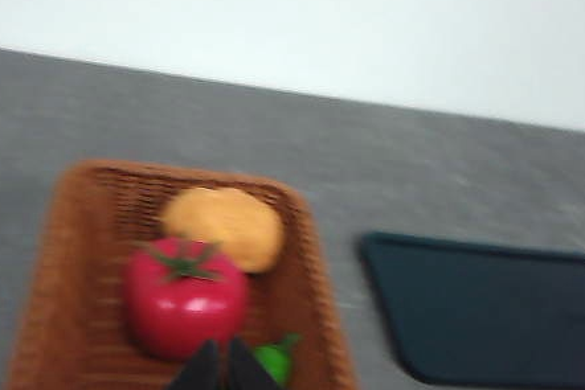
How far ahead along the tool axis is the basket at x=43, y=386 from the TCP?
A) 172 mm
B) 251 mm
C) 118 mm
A

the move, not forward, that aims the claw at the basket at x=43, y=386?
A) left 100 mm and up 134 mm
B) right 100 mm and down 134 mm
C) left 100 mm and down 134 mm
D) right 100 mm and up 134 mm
C

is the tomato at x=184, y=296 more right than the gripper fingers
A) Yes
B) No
B

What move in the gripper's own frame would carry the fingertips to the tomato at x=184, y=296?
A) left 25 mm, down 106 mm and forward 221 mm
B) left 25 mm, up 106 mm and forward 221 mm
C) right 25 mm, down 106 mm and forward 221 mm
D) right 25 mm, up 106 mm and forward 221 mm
A

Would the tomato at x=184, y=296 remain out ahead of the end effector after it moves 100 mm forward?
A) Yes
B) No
A

